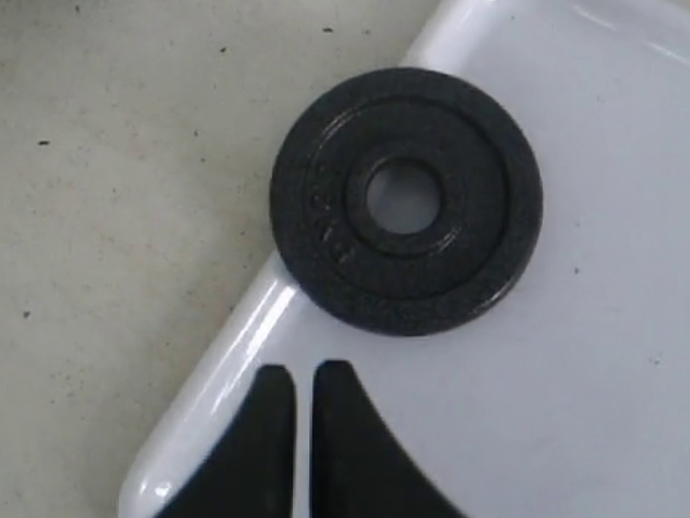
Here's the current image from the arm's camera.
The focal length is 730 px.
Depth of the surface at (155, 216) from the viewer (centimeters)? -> 28 centimeters.
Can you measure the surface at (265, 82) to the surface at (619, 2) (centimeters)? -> 13 centimeters.
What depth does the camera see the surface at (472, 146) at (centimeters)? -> 25 centimeters.
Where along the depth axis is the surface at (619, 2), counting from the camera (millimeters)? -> 268 millimeters.
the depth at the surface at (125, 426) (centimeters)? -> 26 centimeters.
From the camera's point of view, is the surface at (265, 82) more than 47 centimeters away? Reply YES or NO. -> NO.
